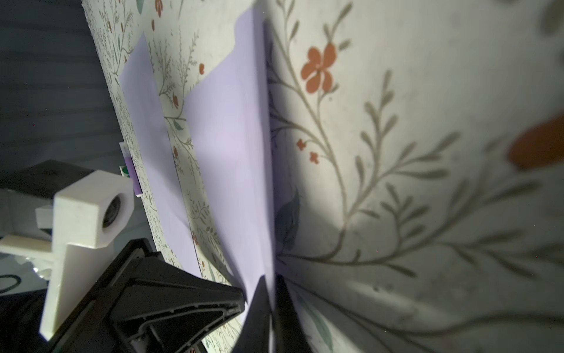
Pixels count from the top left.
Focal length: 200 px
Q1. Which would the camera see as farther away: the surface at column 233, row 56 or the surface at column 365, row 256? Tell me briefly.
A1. The farther one is the surface at column 233, row 56.

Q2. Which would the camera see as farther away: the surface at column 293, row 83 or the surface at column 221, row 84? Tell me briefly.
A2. The farther one is the surface at column 221, row 84.

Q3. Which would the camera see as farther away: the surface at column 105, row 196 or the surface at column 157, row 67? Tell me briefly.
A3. The farther one is the surface at column 157, row 67.

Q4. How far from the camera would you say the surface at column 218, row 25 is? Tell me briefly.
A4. It's about 9.2 cm away.

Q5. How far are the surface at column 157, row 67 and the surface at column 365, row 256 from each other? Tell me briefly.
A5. Close to 20.2 cm.

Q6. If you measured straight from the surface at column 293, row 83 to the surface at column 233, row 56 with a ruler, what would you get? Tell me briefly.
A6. approx 3.5 cm

